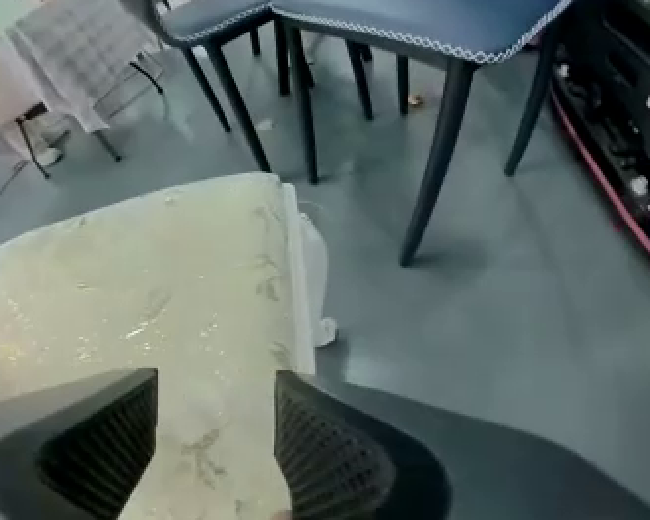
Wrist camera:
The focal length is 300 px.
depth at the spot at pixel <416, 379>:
0.500m
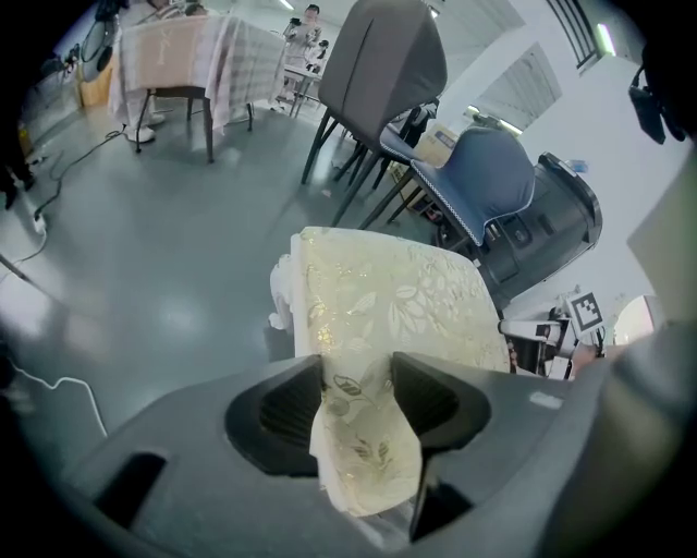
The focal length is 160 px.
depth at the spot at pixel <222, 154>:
0.619m
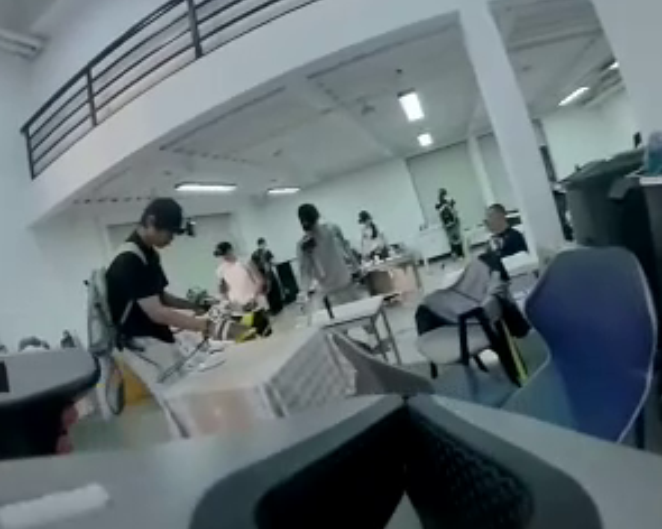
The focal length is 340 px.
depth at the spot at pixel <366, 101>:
3.549m
